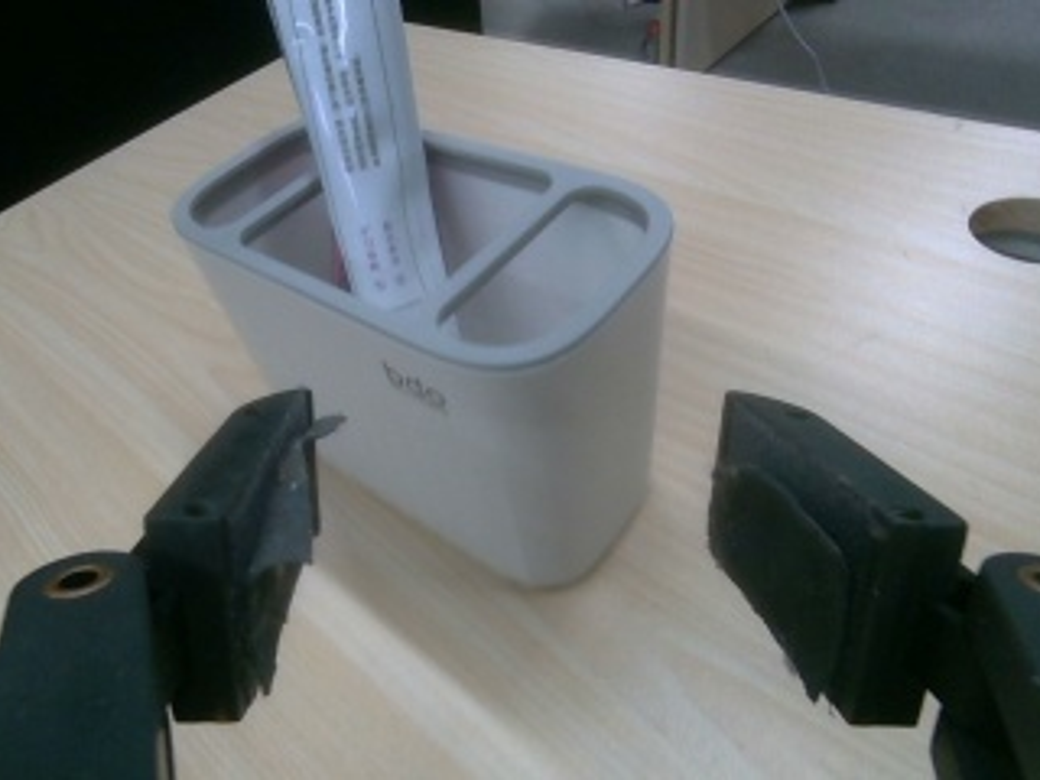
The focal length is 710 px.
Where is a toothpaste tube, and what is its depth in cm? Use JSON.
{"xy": [342, 43], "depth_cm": 18.3}
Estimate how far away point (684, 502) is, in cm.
25.0
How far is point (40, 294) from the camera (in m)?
0.42
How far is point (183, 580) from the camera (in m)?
0.07
